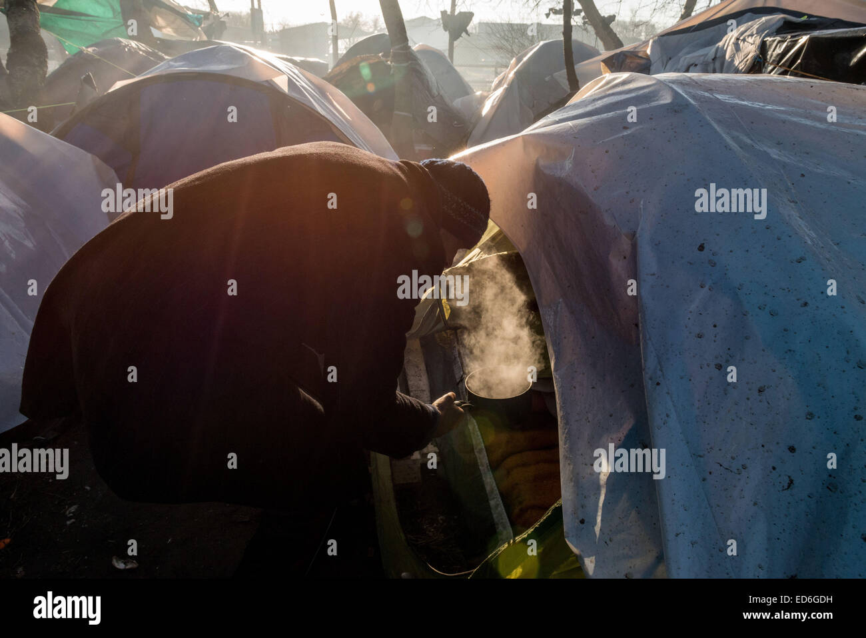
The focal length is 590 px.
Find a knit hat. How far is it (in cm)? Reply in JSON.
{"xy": [461, 199], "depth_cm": 159.8}
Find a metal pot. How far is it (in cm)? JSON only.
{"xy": [499, 405], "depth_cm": 186.0}
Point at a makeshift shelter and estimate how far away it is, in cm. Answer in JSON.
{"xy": [212, 115], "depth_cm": 313.7}
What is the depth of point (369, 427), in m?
1.562
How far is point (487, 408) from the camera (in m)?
1.904
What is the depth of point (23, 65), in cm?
456.9
